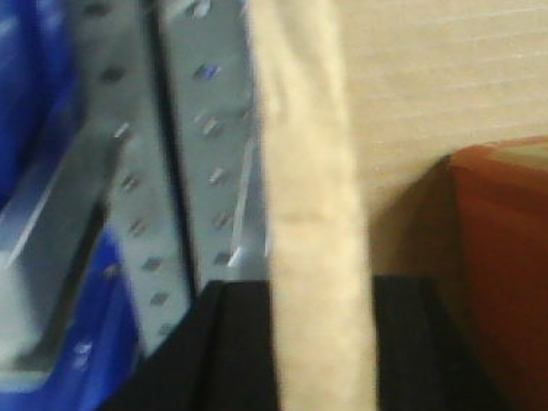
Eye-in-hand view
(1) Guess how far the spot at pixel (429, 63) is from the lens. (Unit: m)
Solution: That's 0.246 metres.
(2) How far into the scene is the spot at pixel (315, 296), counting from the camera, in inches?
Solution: About 3.0 inches from the camera.
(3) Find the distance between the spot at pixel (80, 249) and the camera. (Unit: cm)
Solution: About 45.0 centimetres.
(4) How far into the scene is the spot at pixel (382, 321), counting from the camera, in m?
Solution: I'd say 0.095 metres.
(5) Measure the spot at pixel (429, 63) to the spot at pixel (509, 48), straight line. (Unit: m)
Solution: roughly 0.029 metres
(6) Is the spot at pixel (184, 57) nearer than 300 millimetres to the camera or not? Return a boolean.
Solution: False
